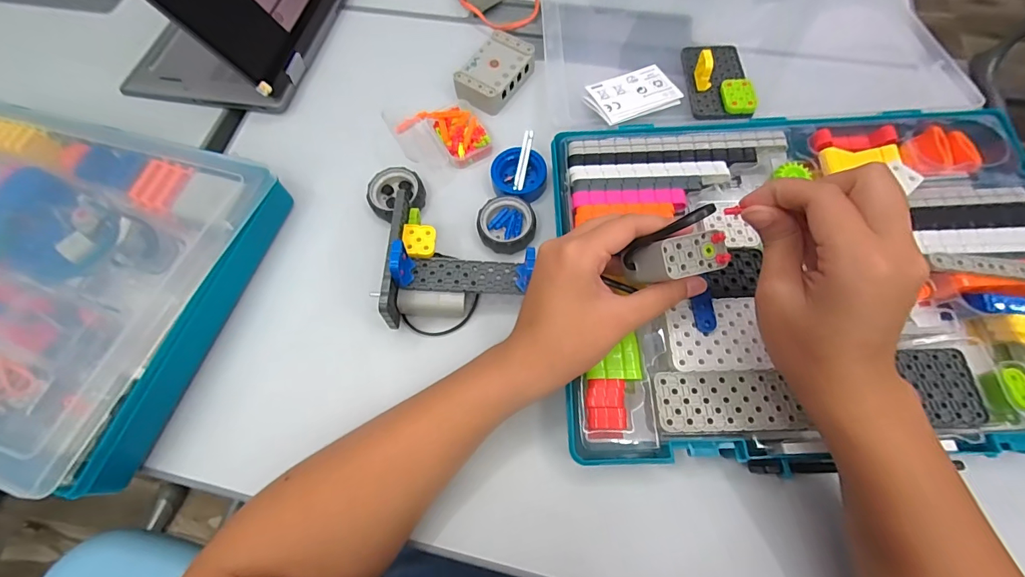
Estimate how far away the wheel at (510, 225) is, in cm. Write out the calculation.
Endpoints: (476, 225), (536, 225)
Actual size: about 5.1 cm
Apparent size = 536 - 476 = 60 px
Focal length: about 430 px
Distance from the camera = focal length * actual size / apparent size = 430 * 5.1 / 60 = 36.5 cm
